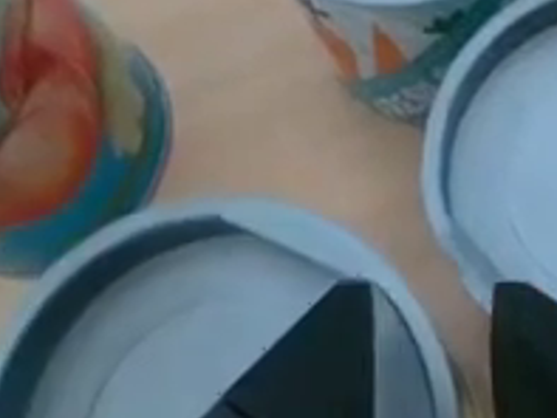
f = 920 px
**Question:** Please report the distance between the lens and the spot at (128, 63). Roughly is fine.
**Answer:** Roughly 213 millimeters from the viewpoint.

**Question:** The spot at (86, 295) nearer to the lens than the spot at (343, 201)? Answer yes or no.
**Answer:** Yes.

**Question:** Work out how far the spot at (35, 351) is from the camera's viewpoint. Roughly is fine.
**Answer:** 127 millimeters.

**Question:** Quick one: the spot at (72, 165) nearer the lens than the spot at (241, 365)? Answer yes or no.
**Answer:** No.

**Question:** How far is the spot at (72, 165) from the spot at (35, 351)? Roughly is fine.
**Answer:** I'd say 74 millimeters.

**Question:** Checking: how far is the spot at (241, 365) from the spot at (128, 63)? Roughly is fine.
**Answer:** About 113 millimeters apart.

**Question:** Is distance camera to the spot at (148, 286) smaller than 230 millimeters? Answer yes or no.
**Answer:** Yes.

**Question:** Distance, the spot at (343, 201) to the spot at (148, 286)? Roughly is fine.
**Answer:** Just about 87 millimeters.

